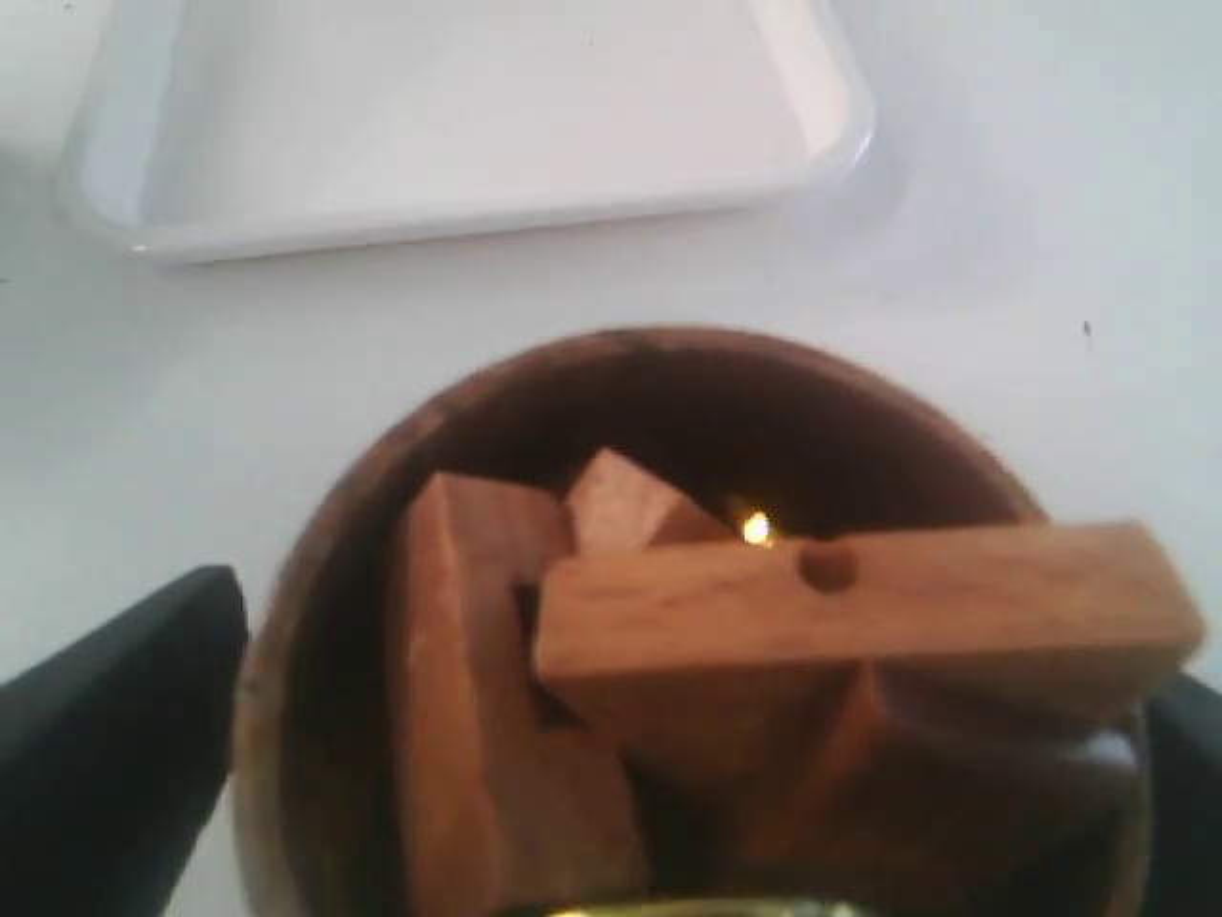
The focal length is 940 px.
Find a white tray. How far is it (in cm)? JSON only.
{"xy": [243, 128], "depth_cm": 22.7}
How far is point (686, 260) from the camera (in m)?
0.201
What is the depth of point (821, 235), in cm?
20.5
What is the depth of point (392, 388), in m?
0.180
